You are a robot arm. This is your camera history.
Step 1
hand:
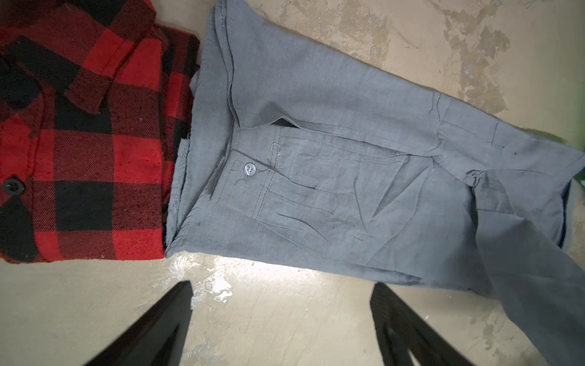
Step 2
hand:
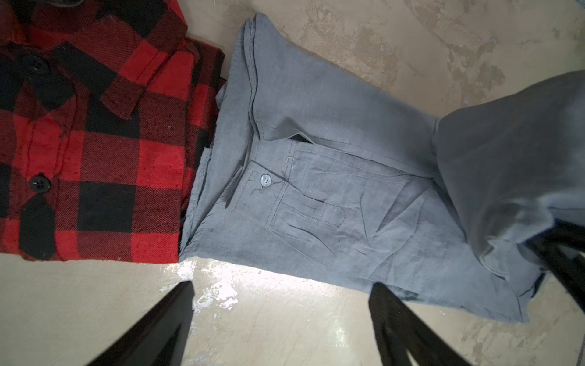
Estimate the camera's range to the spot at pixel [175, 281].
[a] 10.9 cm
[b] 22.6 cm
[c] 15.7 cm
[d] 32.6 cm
b
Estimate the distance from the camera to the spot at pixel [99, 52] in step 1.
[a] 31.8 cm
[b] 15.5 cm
b
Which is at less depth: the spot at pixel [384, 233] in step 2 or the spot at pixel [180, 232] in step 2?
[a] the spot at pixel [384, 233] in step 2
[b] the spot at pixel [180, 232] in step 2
b
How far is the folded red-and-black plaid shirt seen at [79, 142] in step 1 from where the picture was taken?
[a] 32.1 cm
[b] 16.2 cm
b
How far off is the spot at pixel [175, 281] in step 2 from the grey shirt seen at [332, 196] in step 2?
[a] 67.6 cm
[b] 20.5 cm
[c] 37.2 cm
b
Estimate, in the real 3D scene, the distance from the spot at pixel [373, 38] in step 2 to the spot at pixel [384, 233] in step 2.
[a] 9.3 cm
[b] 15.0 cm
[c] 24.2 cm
c
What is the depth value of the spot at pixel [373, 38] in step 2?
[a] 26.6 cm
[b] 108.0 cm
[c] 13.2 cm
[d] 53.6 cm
a
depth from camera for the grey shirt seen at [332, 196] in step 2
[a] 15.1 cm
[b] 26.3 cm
b
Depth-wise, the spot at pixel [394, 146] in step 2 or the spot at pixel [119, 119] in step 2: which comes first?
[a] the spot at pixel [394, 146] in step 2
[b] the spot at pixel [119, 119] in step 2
b
